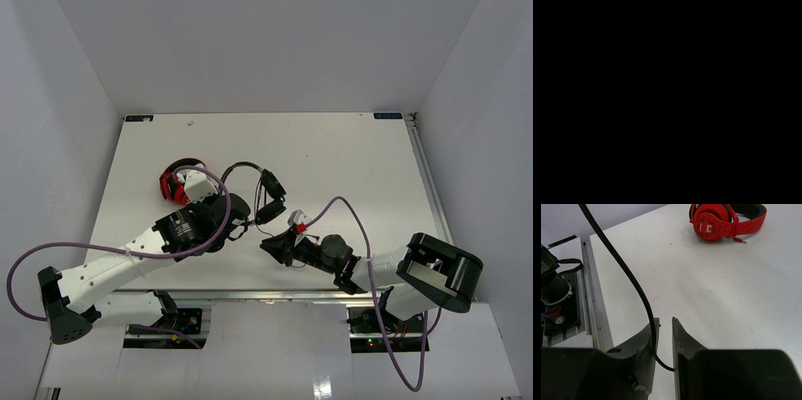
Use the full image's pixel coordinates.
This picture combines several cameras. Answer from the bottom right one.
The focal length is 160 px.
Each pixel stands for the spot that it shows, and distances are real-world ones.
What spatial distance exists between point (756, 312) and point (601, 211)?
0.587 metres

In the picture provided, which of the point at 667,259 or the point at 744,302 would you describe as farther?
the point at 667,259

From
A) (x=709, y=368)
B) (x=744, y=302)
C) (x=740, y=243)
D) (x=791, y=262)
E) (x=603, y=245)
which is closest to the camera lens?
(x=709, y=368)

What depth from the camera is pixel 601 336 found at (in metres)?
0.301

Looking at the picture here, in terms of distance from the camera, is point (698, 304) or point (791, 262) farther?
point (791, 262)

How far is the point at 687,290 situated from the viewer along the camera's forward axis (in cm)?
32.0

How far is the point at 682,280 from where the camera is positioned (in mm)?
340

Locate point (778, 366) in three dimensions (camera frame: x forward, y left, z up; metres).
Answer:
(0.031, -0.021, -0.012)

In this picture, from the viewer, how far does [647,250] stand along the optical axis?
0.437 meters

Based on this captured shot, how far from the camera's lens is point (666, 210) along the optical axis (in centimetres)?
57.1

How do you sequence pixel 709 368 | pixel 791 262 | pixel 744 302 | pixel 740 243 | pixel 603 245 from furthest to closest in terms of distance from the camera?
pixel 603 245, pixel 740 243, pixel 791 262, pixel 744 302, pixel 709 368

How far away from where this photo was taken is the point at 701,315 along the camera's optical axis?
28.1 centimetres

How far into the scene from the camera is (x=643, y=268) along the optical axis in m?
0.391

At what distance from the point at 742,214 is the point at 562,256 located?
1.845 feet

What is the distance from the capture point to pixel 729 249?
374 millimetres

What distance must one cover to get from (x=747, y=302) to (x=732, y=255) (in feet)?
0.444

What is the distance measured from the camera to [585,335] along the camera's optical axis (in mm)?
301

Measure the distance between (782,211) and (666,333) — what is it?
459mm

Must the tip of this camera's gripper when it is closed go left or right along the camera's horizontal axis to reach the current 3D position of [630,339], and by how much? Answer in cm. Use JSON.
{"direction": "left", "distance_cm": 1.8}

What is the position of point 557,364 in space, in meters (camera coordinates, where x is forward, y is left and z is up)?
(0.031, 0.023, -0.012)

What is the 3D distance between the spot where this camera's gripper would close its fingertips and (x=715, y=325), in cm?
14.0

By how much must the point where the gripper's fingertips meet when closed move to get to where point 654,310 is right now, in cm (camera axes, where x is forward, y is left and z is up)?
(15.8, 2.6, 0.6)

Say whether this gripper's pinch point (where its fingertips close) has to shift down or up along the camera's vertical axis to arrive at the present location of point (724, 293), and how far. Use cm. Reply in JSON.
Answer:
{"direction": "up", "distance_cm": 3.7}

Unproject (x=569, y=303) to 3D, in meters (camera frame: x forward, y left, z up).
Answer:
(0.351, 0.226, 0.001)

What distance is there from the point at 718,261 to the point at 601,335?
0.289m

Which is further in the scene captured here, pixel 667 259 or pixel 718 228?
pixel 667 259

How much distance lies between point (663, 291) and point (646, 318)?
71mm
